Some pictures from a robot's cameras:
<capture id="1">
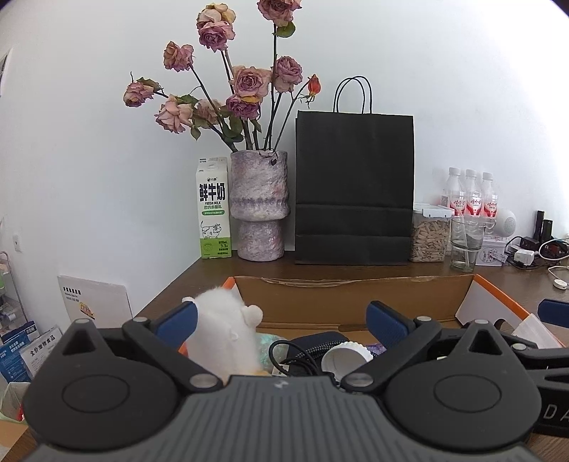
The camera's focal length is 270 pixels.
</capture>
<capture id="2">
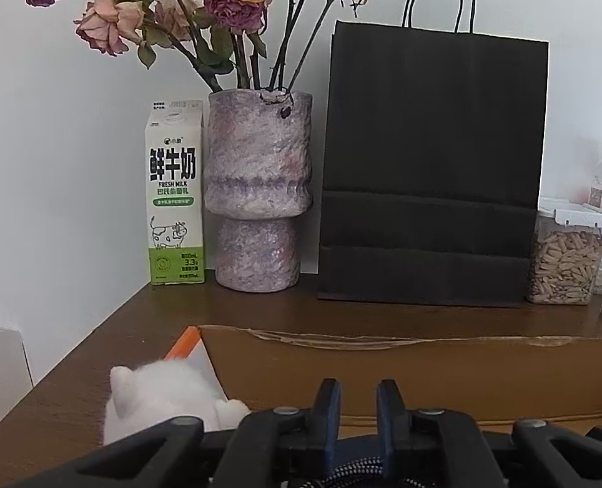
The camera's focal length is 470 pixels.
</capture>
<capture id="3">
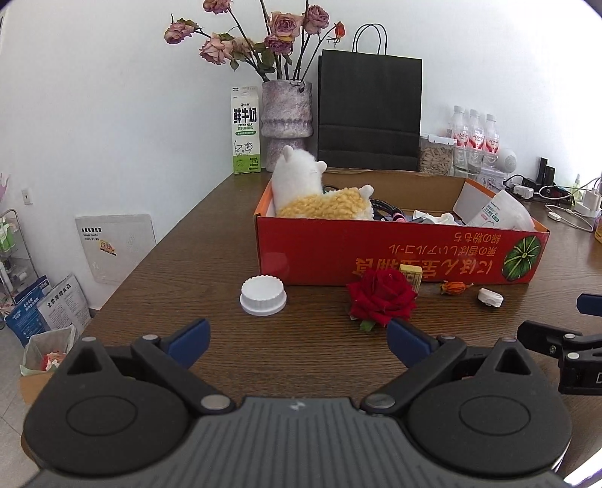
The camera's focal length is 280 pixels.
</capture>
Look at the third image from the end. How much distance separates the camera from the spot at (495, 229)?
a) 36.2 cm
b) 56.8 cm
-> b
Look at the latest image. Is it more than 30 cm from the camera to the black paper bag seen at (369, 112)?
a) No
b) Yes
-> b
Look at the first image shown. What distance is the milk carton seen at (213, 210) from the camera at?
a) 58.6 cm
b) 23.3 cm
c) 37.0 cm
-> a
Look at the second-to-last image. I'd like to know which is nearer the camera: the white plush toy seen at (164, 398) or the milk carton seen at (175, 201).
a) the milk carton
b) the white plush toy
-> b
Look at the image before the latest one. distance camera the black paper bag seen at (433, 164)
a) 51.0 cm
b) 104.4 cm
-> a
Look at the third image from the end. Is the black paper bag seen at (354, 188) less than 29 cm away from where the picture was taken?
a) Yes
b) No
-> b
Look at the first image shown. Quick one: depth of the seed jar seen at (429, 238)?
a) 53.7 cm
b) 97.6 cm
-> a
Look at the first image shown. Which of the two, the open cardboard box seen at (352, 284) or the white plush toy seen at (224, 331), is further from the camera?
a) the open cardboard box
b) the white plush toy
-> a
